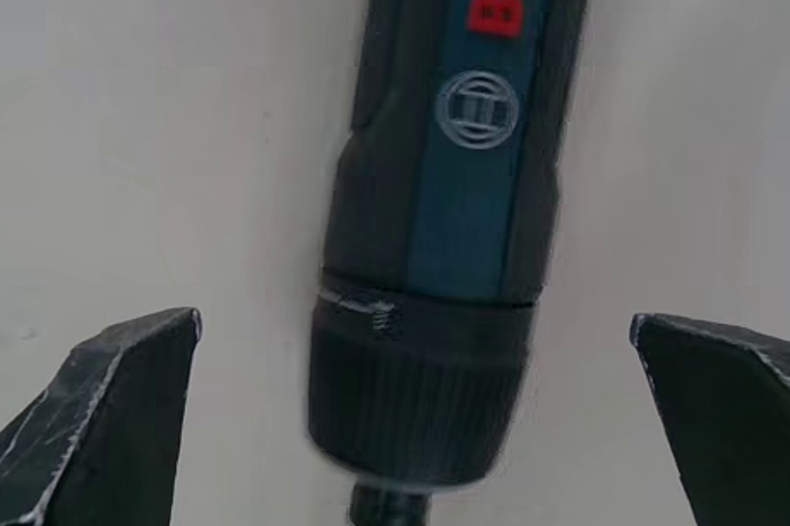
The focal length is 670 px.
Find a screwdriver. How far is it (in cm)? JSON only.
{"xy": [446, 191], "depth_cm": 10.4}
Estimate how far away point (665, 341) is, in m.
0.098
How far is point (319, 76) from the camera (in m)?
0.125
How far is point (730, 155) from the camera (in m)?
0.122
